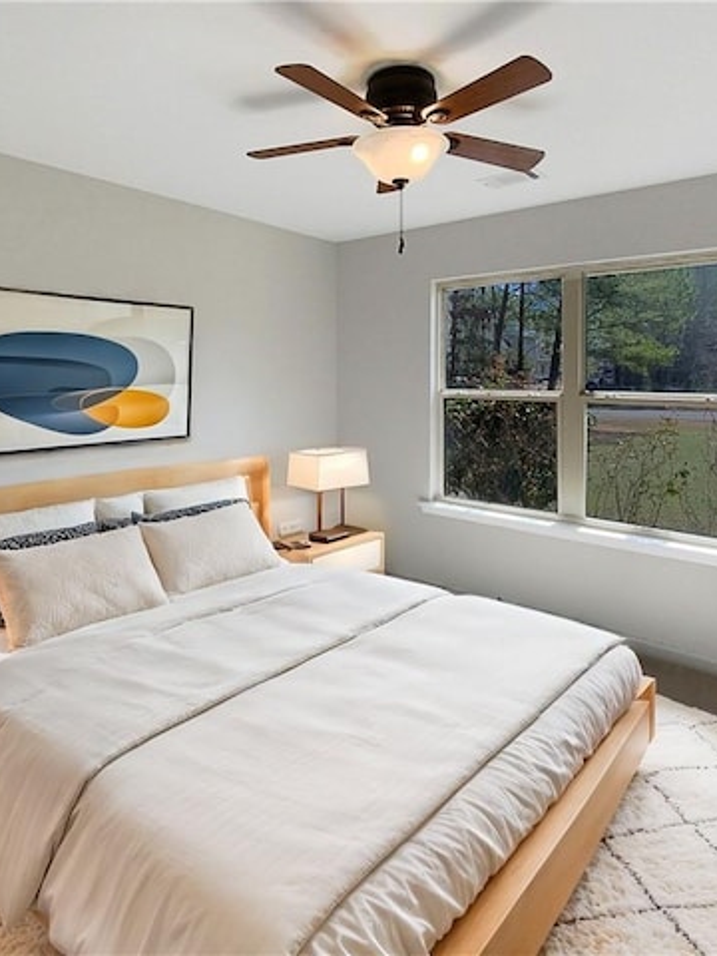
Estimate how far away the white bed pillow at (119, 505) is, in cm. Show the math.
Edges: (94, 512), (143, 503)
Real span ≈ 24.3 cm
Span in the image = √((143 − 94)² + (512 − 503)²) = 50 px
Focal length ≈ 670 px
Depth = focal length × real span / span in the image = 670 × 24.3 / 50 = 325.6 cm
